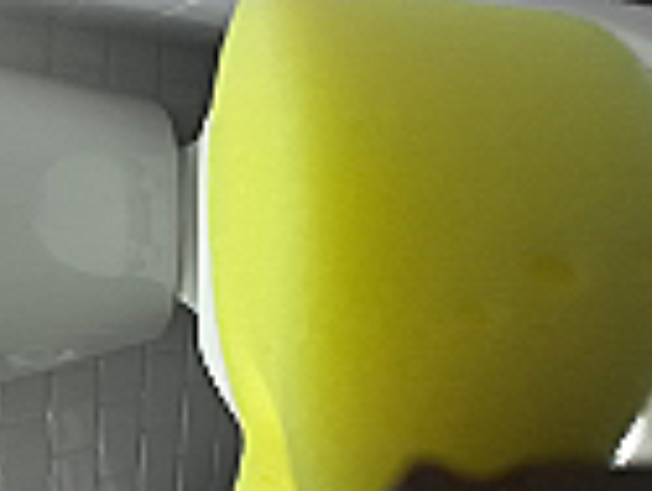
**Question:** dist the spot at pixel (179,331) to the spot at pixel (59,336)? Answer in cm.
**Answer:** 32.6

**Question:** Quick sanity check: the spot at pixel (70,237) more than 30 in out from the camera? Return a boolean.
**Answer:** false

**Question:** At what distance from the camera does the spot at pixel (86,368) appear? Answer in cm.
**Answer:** 73.5

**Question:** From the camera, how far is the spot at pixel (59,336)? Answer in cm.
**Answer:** 51.5

